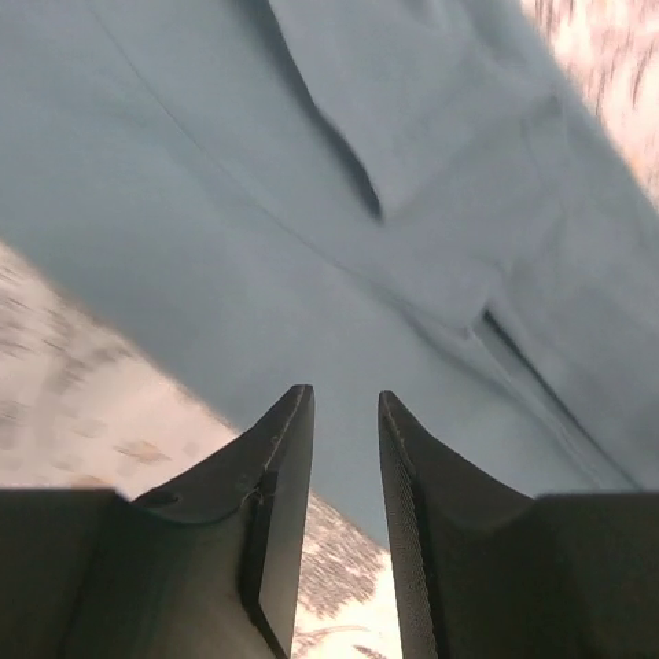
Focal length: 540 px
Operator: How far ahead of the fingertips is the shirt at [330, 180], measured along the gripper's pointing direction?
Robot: 13.2 cm
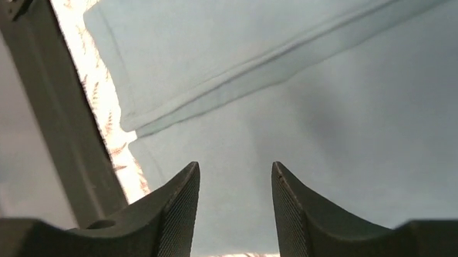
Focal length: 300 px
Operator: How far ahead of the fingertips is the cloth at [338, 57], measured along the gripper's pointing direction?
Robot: 7.0 cm
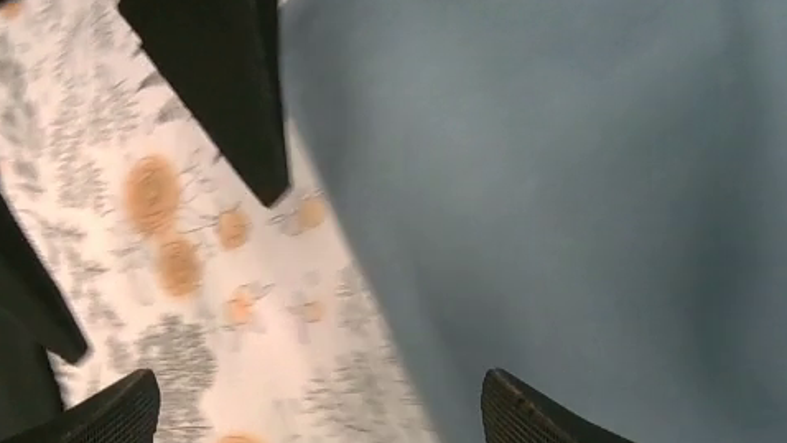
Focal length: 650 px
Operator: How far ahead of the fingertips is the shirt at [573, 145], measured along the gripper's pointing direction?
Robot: 9.7 cm
